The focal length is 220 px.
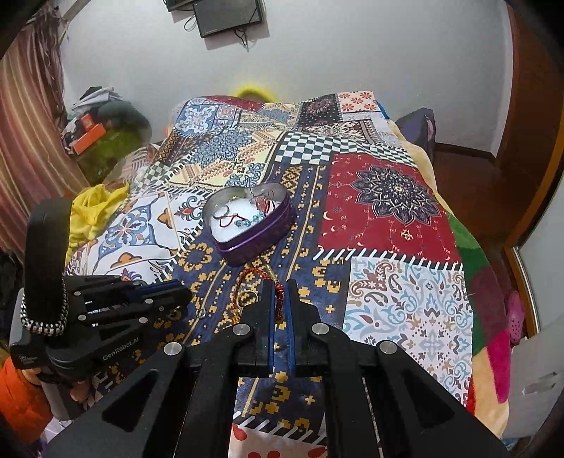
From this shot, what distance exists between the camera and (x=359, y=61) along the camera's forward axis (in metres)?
0.95

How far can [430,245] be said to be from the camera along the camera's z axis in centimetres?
17.8

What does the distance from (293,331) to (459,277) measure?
0.18 meters

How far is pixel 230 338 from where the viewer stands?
2.83 inches

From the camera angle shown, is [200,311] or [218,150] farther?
[218,150]

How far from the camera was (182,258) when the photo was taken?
230 millimetres

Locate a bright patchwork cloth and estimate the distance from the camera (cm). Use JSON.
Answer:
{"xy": [388, 197], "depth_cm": 22.7}

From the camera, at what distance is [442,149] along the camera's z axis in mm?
1273

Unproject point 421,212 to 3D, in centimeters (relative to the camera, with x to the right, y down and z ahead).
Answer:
(16.6, -2.4, 20.6)

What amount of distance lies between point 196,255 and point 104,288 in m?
0.11

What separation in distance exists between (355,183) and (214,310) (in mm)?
215

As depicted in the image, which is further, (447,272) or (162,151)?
(162,151)

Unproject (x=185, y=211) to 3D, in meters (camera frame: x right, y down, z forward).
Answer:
(-0.127, -0.030, 0.290)

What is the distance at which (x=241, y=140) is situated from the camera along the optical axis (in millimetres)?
373

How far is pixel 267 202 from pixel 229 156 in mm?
164

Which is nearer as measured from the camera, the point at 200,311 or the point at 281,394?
the point at 281,394

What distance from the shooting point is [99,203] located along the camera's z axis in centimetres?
57.0

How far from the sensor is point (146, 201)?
296mm
